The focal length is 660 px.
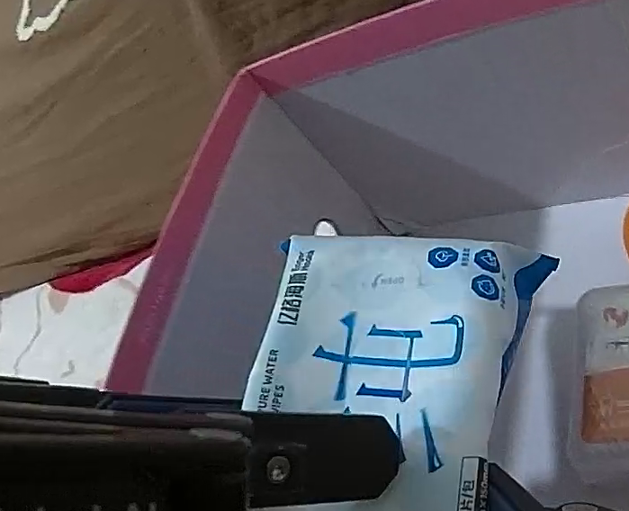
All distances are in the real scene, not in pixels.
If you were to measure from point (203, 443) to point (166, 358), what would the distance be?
0.429 ft

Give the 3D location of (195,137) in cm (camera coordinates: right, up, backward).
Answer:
(-6.4, 6.4, -35.5)

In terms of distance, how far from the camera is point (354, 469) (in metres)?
0.113

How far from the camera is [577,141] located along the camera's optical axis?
22.9 centimetres

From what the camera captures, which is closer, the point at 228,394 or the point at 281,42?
the point at 228,394

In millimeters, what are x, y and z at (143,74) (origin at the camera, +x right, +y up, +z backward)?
(-95, 102, -355)

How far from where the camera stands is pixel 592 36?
0.616 ft

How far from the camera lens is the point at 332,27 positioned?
302 millimetres

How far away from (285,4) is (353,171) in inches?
3.62

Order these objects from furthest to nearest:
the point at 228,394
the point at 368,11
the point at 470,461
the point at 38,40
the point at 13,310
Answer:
the point at 13,310 > the point at 38,40 > the point at 368,11 > the point at 228,394 > the point at 470,461

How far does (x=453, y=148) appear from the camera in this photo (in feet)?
0.822

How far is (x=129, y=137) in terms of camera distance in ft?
1.251

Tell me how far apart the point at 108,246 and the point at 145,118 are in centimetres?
11.1

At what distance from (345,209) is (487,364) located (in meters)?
0.155

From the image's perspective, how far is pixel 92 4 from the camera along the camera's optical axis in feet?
1.175

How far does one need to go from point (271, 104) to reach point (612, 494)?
0.183 m

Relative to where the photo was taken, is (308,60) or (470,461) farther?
(308,60)

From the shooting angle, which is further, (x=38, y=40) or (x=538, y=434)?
(x=38, y=40)

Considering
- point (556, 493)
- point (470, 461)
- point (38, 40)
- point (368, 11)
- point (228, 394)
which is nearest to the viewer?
point (470, 461)

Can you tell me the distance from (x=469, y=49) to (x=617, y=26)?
0.049 metres

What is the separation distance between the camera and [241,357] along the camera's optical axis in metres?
0.227

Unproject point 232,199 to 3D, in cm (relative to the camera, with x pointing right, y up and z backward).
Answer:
(-2.9, 2.0, -23.5)

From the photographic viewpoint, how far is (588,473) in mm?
173
